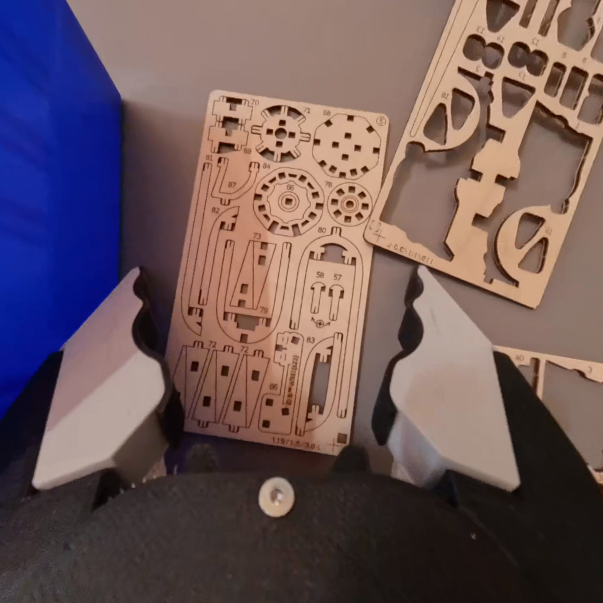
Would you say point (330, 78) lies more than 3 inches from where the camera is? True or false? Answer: true
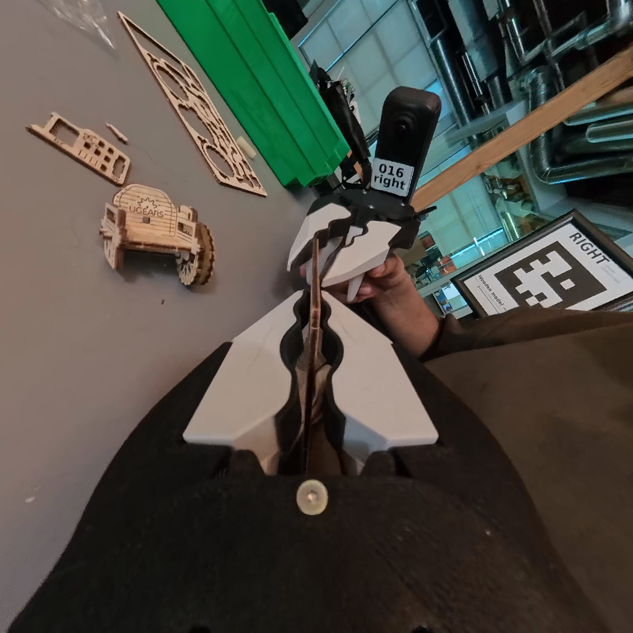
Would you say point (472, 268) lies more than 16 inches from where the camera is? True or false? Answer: true
